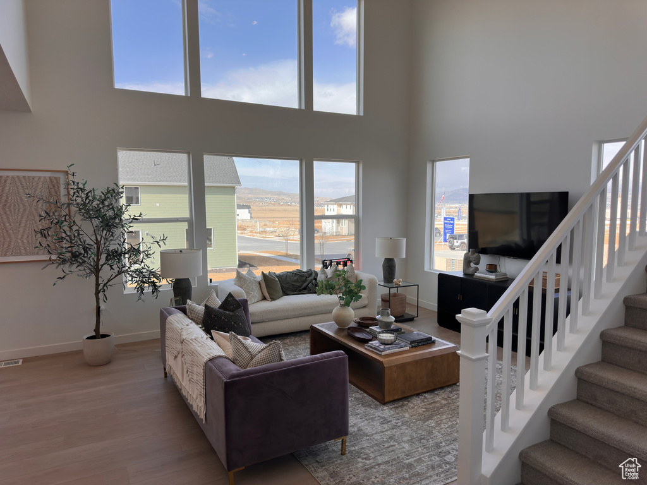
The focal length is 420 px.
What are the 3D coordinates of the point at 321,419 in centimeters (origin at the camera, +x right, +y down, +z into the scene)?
(-1, 110, 261)

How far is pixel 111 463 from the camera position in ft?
8.74

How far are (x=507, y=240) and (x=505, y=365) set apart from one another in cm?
335

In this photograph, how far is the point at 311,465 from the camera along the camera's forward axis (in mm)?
2621

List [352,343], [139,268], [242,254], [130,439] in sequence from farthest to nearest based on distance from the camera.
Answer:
[242,254], [139,268], [352,343], [130,439]

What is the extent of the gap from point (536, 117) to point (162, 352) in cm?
476

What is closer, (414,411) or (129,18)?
(414,411)

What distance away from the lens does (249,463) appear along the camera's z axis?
94.5 inches

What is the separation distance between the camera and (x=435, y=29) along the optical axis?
617 cm

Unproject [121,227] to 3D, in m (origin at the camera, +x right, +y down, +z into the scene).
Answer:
(-2.16, -0.17, 4.49)

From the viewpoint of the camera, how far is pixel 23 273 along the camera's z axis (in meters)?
4.50

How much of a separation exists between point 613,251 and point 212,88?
4755mm

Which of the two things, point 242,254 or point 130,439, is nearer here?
point 130,439

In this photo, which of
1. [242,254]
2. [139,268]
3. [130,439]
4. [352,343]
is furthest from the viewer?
[242,254]

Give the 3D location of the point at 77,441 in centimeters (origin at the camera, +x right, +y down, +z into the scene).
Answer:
(-171, 139, 291)

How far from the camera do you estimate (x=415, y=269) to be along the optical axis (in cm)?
664

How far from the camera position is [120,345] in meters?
4.90

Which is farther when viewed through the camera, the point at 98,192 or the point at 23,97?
the point at 98,192

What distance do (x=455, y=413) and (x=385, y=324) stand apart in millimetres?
974

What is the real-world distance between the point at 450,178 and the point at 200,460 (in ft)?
16.2

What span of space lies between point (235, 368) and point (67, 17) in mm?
4406

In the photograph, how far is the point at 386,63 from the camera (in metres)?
6.43

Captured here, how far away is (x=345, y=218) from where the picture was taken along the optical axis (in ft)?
21.2
